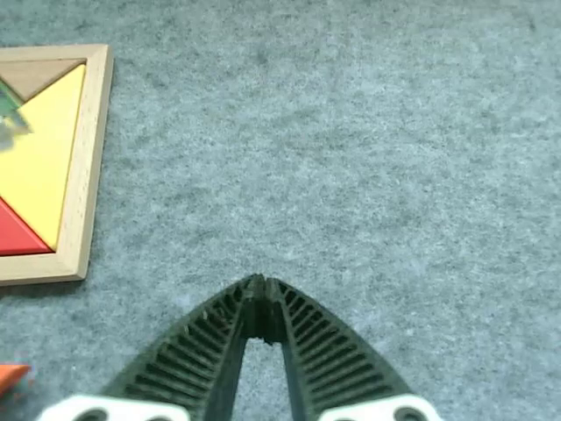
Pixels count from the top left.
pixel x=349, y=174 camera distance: 7.3 inches
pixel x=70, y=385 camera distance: 5.8 inches
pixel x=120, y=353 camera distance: 6.0 inches
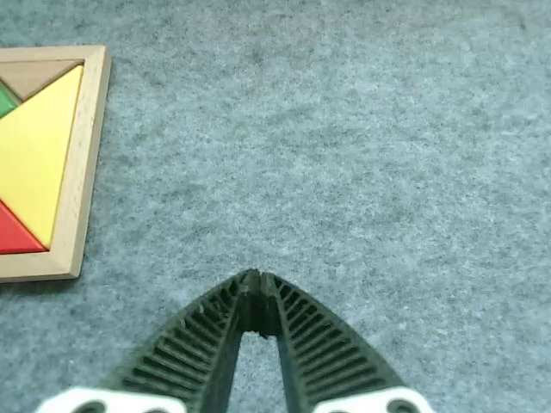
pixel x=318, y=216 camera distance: 6.9 inches
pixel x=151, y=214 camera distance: 6.8 inches
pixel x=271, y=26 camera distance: 8.7 inches
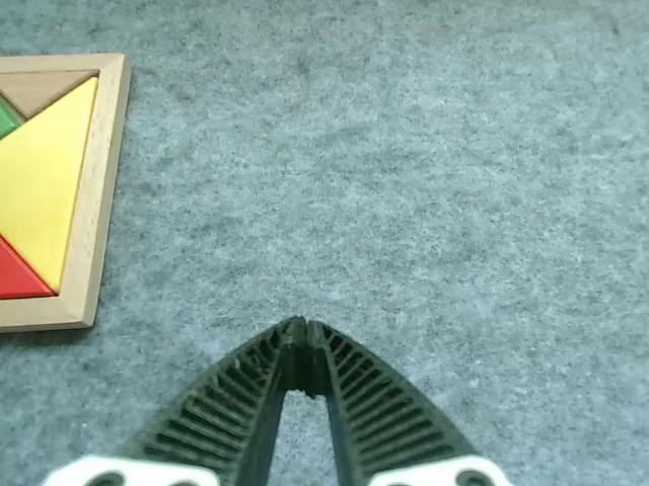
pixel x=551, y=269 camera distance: 6.9 inches
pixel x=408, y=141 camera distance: 7.7 inches
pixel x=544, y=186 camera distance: 7.4 inches
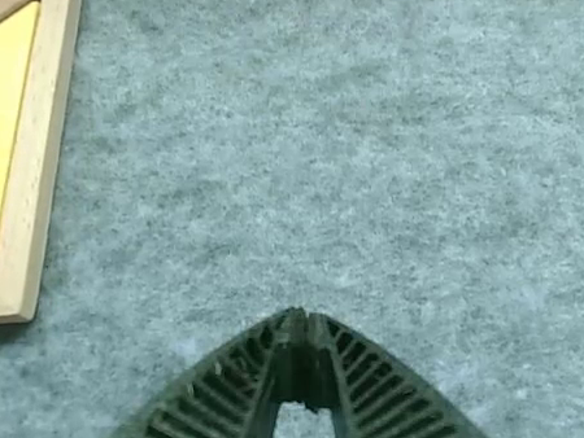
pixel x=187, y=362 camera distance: 6.4 inches
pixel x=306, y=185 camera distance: 7.1 inches
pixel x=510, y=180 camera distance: 7.0 inches
